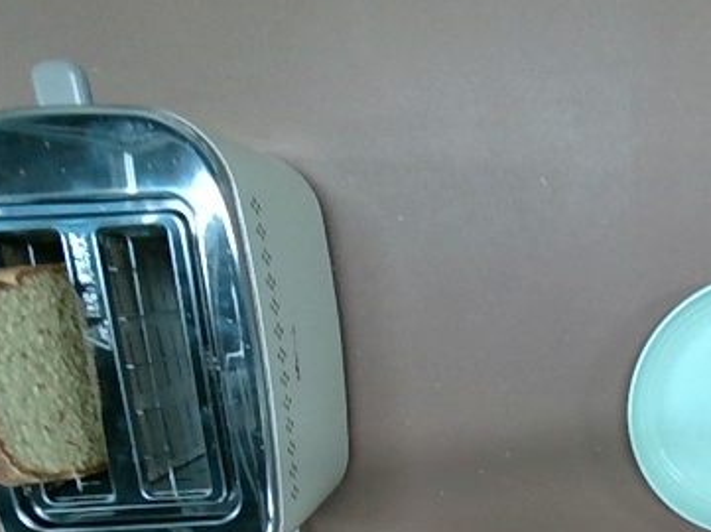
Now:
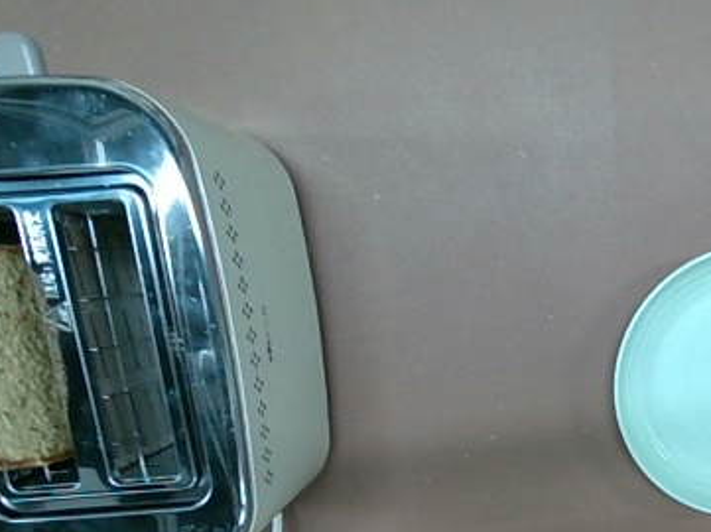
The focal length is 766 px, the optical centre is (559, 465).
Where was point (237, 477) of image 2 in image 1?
[265, 492]
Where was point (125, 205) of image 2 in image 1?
[166, 230]
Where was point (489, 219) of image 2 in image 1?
[509, 243]
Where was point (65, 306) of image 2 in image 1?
[106, 325]
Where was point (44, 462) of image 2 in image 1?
[78, 474]
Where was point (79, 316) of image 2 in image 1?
[118, 334]
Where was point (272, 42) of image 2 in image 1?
[303, 68]
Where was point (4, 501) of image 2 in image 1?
[39, 512]
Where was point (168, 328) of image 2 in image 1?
[204, 347]
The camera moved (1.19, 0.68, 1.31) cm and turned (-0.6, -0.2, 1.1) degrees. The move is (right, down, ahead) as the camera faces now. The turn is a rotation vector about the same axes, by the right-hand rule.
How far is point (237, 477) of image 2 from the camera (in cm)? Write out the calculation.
In image 1: (265, 492)
Lens distortion: small
With the camera's turn undone = (265, 492) rotated by (0.6, 0.2, -1.1) degrees = (269, 490)
Shift in x = 269 - 237 = 32 px
Pixels from centre = 269 - 559 = -290 px
Depth = (focal length · move right - pixels from centre · move ahead) / shift = (766 · 1.19 - (-290) · 1.31) / 32 = (911.54 - (-379.9)) / 32 = 1291.44 / 32 = 40.4 cm
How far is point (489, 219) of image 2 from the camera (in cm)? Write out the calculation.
In image 1: (509, 243)
Lens distortion: small
With the camera's turn undone = (509, 243) rotated by (0.6, 0.2, -1.1) degrees = (507, 235)
Shift in x = 507 - 489 = 18 px
Pixels from centre = 507 - 559 = -52 px
Depth = (focal length · move right - pixels from centre · move ahead) / shift = (766 · 1.19 - (-52) · 1.31) / 18 = (911.54 - (-68.12)) / 18 = 979.66 / 18 = 54.4 cm
